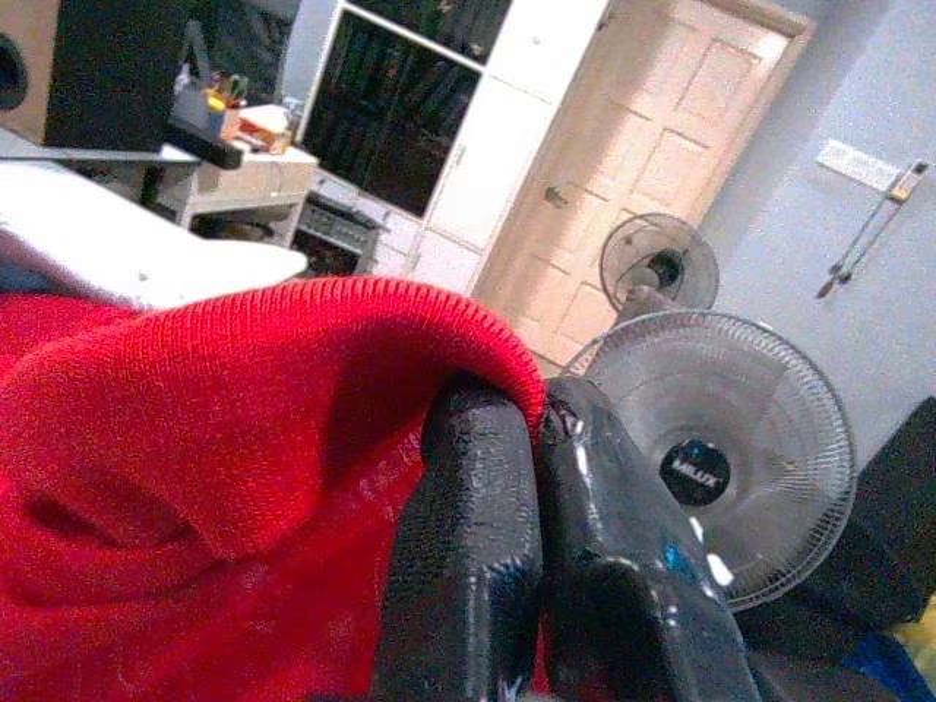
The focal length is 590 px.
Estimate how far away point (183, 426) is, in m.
0.080
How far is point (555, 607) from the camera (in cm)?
6.1
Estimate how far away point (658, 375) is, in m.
0.781
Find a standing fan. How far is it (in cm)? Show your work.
Pixel: (731, 440)
Edge pixels: (667, 314), (820, 561)
Size in pixels = √((820 - 667)² + (561 - 314)²) = 291 px
Actual size ≈ 37.2 cm
Depth = focal length × actual size / size in pixels = 590 × 37.2 / 291 = 75.4 cm
